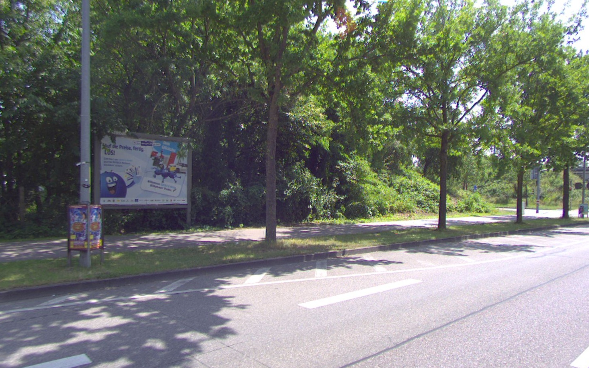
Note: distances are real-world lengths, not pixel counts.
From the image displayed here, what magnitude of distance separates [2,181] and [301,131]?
1248 cm

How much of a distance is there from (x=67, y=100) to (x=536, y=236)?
19158 millimetres

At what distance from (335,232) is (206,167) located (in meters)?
8.50

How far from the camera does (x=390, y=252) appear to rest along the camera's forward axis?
37.1 feet

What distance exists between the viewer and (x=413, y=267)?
349 inches

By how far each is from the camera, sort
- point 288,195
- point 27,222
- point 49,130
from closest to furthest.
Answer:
point 27,222 < point 49,130 < point 288,195

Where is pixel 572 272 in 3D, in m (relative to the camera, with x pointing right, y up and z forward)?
(5.78, -1.78, 8.68)

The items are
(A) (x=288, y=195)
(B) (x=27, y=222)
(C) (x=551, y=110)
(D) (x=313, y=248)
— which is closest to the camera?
(D) (x=313, y=248)

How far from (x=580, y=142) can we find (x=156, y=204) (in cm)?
2524

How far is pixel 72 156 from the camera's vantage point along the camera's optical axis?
1346 centimetres

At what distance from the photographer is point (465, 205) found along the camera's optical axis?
33126 millimetres

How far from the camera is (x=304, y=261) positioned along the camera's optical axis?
31.1 feet

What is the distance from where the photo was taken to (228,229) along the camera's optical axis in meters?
15.3

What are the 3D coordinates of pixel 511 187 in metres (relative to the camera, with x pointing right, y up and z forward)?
(43.05, -0.65, 82.86)

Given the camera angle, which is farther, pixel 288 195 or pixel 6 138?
pixel 288 195

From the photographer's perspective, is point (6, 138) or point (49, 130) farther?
point (49, 130)

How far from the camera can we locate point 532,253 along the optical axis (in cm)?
1149

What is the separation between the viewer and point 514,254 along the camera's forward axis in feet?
36.9

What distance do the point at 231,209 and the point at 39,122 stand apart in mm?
7669

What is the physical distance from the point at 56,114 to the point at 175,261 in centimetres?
699

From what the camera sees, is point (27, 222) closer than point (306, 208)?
Yes

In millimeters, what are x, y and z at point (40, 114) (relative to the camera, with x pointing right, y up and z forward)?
(-7204, 1902, 10921)

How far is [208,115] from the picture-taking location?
16.8 meters
